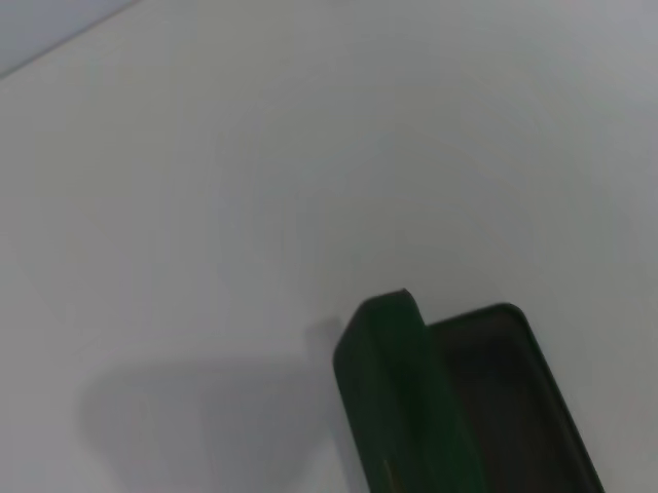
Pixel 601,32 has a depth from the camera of 33.0 centimetres.
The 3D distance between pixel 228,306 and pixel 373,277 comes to 7.0 centimetres.
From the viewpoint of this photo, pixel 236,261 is 30.4 centimetres away.
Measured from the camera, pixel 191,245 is 30.9 centimetres away.
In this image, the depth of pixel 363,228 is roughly 30.5 centimetres.
